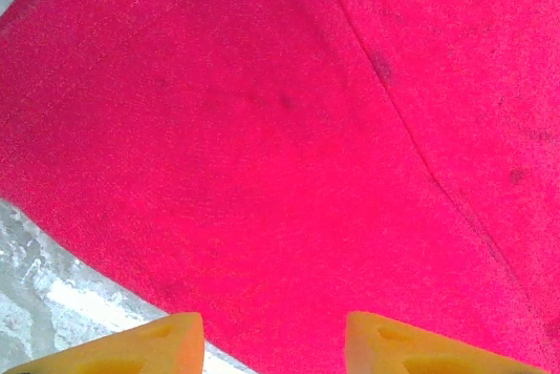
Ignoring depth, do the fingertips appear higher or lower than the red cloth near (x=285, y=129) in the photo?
lower
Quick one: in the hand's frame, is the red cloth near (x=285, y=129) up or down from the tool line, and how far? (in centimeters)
2.0 cm up
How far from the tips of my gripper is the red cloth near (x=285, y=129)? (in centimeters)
8.7 cm
